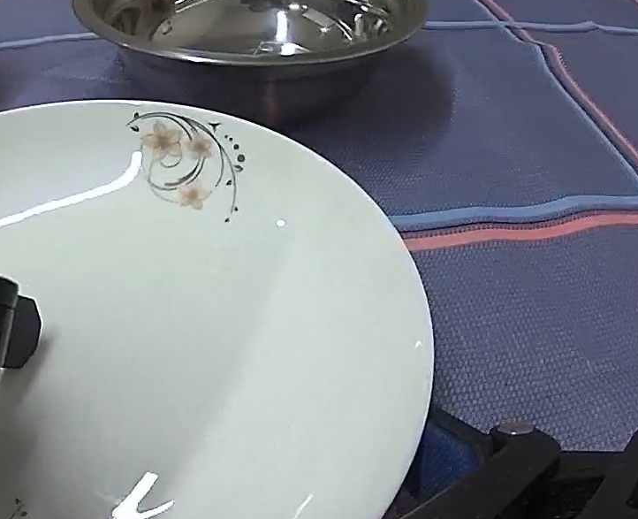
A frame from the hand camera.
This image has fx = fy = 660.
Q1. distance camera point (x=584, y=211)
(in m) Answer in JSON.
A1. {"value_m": 0.232}

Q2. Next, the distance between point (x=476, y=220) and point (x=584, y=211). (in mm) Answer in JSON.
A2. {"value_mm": 46}

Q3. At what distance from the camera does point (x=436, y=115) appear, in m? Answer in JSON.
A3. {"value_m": 0.273}

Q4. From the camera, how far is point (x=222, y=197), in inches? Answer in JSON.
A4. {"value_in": 7.6}

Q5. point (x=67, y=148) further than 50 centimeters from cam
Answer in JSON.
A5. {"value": false}

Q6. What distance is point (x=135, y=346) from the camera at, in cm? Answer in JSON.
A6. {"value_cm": 15.3}

